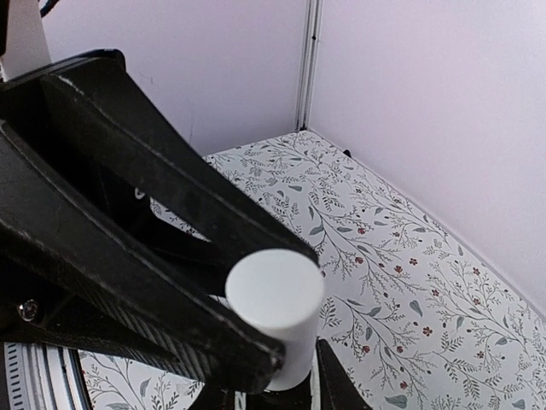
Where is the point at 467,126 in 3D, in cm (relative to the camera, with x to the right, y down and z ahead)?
(37.6, -14.8, 46.5)

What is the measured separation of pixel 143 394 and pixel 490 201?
66.6 centimetres

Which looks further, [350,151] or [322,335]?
[350,151]

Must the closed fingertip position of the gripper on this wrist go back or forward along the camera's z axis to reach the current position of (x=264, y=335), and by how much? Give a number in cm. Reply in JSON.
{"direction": "back", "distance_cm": 5.1}

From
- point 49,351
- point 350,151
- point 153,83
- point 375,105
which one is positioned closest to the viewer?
point 49,351

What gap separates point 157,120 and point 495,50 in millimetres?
574

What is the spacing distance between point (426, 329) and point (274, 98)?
0.693m

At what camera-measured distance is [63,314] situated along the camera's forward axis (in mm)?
61

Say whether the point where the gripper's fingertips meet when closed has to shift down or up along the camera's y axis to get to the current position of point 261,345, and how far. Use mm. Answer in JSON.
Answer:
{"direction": "up", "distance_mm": 30}

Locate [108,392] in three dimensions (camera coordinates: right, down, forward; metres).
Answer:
(-0.216, 0.247, 0.282)

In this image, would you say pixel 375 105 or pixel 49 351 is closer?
pixel 49 351

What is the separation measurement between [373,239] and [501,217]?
0.273 metres

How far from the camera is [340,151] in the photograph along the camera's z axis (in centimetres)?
76.6

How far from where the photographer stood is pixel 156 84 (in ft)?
1.941

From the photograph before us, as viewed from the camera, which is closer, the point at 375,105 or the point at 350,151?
the point at 375,105

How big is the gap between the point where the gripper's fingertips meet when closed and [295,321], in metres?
0.062

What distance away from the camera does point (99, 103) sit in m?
0.051

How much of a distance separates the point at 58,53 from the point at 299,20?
60.4 cm

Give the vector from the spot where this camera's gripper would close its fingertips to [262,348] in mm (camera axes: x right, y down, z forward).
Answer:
(-3, -30, -52)

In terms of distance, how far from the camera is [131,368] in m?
0.314

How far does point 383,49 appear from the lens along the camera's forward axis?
565 mm

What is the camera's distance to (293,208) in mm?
579

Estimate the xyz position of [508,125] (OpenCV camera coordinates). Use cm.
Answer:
(42.0, -14.0, 39.1)

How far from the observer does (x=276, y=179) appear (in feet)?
2.129

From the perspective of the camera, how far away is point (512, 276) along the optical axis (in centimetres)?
44.6

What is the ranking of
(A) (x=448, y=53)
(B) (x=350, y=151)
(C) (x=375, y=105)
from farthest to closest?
(B) (x=350, y=151) → (C) (x=375, y=105) → (A) (x=448, y=53)

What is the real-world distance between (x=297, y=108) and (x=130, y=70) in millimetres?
510
